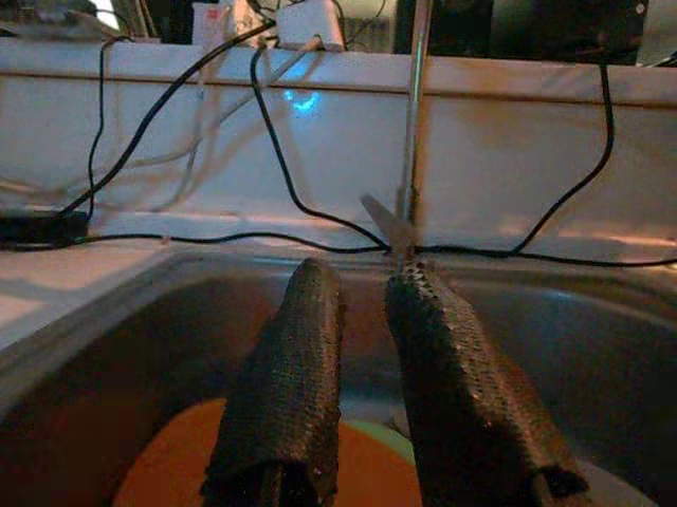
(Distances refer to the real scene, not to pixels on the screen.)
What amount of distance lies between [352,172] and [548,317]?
27.4cm

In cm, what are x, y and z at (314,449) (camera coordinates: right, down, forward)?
(-0.3, 2.7, 5.7)

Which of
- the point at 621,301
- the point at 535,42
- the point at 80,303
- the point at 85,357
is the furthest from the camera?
the point at 535,42

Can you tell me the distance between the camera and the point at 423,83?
47.4cm

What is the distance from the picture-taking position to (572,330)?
428mm

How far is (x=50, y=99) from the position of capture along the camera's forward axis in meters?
0.508

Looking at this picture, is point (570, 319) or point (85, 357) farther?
point (570, 319)

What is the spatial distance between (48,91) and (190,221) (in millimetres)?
225

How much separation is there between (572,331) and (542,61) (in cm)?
29.7

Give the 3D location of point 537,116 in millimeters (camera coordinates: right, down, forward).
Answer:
(234, -157, 494)

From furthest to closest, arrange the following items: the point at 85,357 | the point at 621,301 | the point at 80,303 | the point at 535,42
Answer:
the point at 535,42, the point at 621,301, the point at 80,303, the point at 85,357

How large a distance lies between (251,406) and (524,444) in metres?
0.038

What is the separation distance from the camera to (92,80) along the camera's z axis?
19.57 inches

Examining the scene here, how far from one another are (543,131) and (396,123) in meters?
0.176

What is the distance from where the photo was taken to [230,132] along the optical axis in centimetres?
51.1

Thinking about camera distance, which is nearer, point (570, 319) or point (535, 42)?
point (570, 319)

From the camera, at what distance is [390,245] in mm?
489

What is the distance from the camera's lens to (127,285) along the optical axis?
39.6 cm

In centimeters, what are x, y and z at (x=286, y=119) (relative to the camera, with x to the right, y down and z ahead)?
(-6.3, -15.5, 50.3)

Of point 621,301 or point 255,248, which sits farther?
point 255,248

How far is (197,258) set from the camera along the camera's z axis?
487 millimetres

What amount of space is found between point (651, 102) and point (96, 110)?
648mm

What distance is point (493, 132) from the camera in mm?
504
